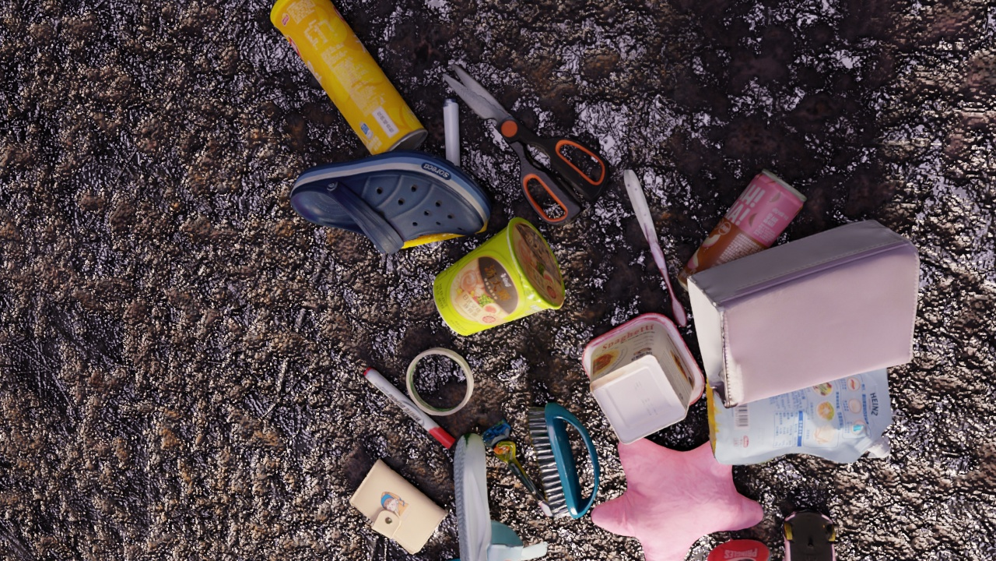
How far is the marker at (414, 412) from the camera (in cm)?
91.2
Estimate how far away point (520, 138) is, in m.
0.802
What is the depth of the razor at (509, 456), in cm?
88.7
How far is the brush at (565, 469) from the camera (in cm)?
85.1
